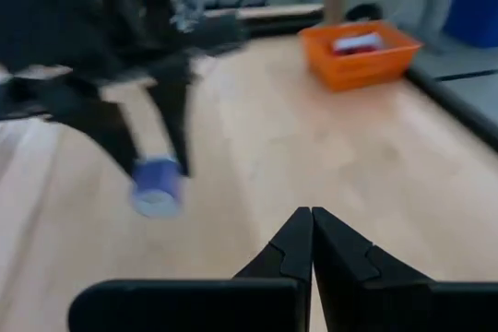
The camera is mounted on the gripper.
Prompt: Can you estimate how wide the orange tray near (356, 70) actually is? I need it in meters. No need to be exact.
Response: ~0.16 m

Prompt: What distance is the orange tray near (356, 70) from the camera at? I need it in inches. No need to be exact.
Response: ~17 in

